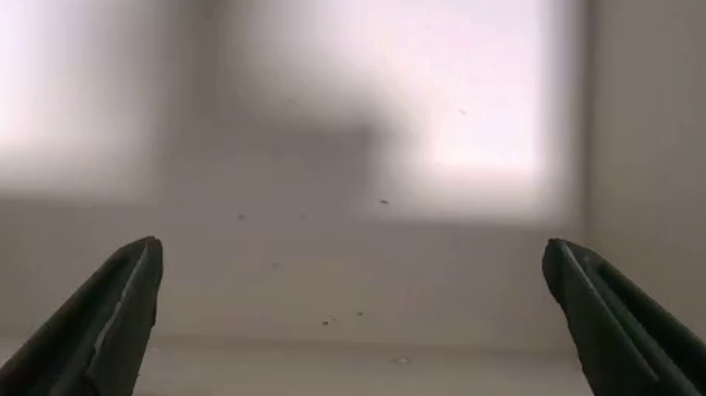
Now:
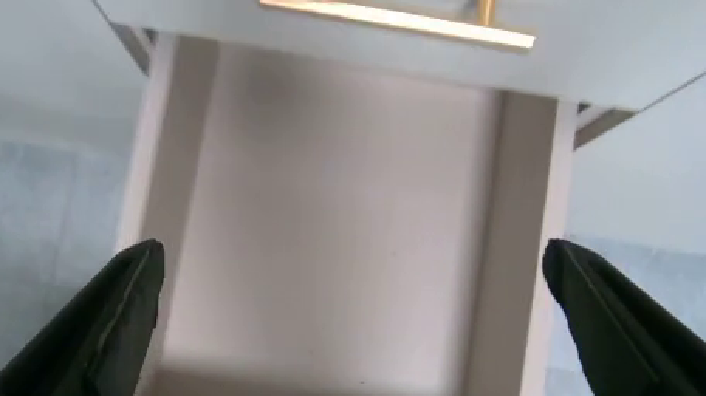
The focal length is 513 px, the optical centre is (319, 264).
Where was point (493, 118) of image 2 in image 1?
[573, 12]
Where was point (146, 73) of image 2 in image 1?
out of view
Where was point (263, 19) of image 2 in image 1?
out of view
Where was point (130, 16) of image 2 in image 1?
out of view
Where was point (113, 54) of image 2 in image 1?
out of view
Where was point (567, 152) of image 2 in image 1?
out of view
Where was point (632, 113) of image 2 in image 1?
out of view
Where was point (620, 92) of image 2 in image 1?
out of view
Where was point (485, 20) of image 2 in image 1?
out of view
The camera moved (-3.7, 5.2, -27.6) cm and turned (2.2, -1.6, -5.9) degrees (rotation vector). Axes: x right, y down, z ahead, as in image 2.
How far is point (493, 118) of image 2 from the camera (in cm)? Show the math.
In image 1: (573, 12)
Lens distortion: small
With the camera's turn undone = (573, 12) rotated by (-2.2, 1.6, 5.9) degrees = (610, 60)
Shift in x = 610 - 493 = 117 px
Pixels from centre = 610 - 319 = 291 px
Depth = (focal length * move right - pixels from centre * move ahead) / shift = (513 * (-3.7) - 291 * (-27.6)) / 117 = (-1898.1 - (-8031.6)) / 117 = 6133.5 / 117 = 52.4 cm
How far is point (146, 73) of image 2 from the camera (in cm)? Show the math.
In image 1: out of view, so can't triangulate
Depth ≈ 42.3 cm
